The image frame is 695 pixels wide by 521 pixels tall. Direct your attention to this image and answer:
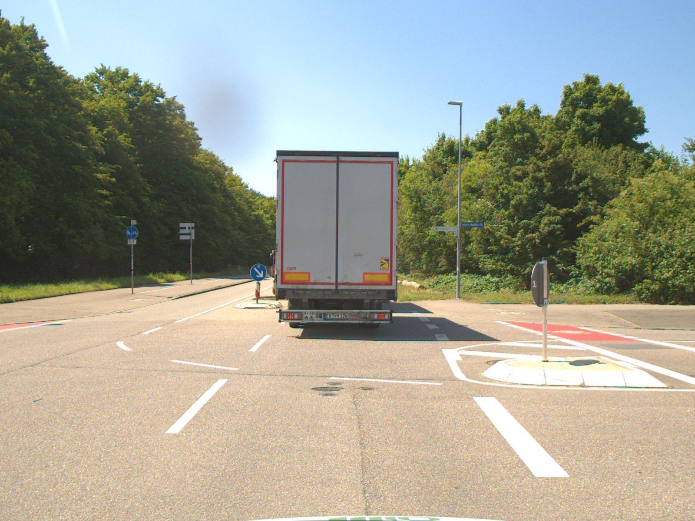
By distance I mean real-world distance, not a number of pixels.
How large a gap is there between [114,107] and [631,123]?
42082 millimetres

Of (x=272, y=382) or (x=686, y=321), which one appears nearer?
(x=272, y=382)

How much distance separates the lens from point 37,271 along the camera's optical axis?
4762 centimetres

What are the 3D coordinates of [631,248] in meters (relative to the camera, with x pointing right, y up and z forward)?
(10.54, 0.44, 26.00)

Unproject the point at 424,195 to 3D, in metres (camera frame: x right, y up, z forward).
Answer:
(6.02, 4.89, 55.03)

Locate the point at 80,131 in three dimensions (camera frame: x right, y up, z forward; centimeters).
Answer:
(-1733, 797, 4539)

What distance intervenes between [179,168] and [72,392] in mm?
62392

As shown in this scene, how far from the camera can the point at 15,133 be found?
134 feet

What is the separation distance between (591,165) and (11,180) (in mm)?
30352

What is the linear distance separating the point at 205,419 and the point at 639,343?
9543mm

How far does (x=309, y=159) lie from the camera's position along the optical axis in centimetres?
1414

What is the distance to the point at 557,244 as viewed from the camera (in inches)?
1248

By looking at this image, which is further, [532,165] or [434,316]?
[532,165]

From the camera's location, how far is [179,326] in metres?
17.2

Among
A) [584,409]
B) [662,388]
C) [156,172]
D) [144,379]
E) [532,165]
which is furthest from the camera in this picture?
[156,172]

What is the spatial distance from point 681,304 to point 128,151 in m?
51.0

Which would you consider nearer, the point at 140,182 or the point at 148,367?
the point at 148,367

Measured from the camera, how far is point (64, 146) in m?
43.6

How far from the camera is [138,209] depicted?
69632 millimetres

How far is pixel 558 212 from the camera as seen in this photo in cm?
3178

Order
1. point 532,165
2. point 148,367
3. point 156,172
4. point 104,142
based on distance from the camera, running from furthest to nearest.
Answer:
point 156,172 → point 104,142 → point 532,165 → point 148,367

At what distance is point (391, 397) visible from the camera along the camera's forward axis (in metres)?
8.04

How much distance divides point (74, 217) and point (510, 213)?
31806 millimetres
